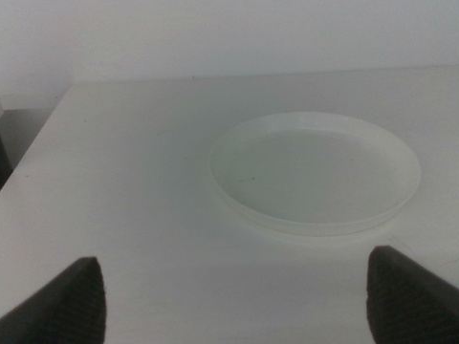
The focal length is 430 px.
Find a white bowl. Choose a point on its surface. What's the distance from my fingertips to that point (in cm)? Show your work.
Where the fingertips would meet: pixel (244, 278), depth ≈ 11.9 cm
White bowl: pixel (314, 172), depth ≈ 40.7 cm
Forward = object depth − fingertip depth = 40.7 − 11.9 = 28.8 cm
Right of the fingertips ≈ 7.5 cm
Down from the fingertips ≈ -3.0 cm
Total distance = √(forward² + right² + down²) = √(28.8² + 7.5² + (-3.0)²) = 29.9 cm
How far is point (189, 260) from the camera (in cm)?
31.9
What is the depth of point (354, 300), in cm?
28.2
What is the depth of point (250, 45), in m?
0.60
